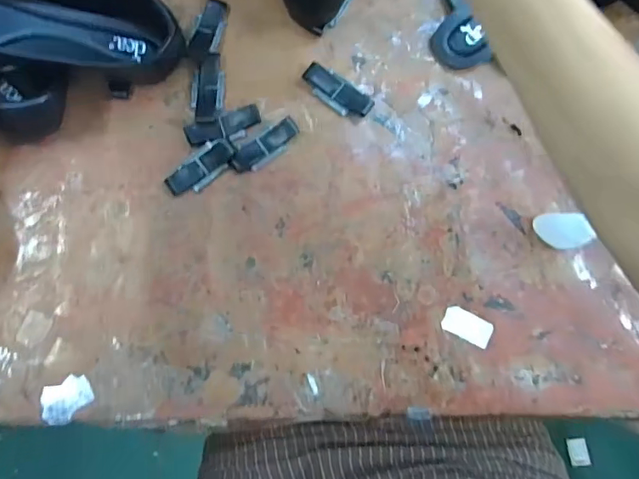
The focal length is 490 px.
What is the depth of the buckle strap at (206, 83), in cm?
44.1
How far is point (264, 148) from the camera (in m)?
0.43
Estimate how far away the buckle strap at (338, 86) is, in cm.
44.2
